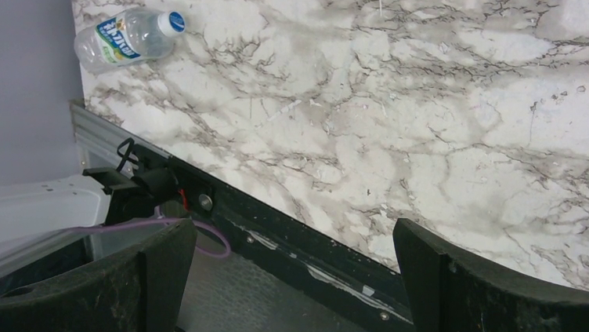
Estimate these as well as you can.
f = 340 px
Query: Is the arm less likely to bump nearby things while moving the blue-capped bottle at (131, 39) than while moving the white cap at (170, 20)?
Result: no
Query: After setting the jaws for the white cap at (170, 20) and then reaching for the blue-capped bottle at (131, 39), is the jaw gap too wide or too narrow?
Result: too narrow
